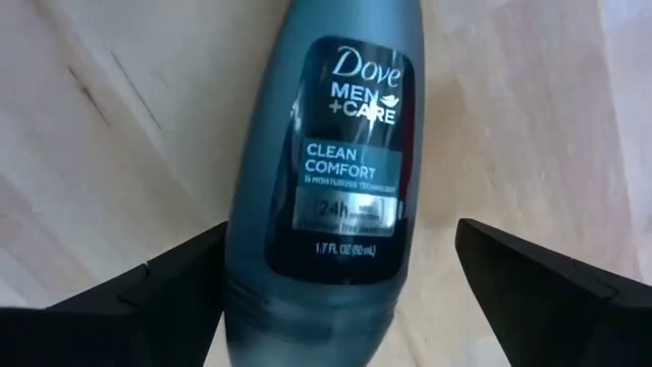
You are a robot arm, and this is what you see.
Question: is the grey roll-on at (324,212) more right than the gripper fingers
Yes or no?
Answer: no

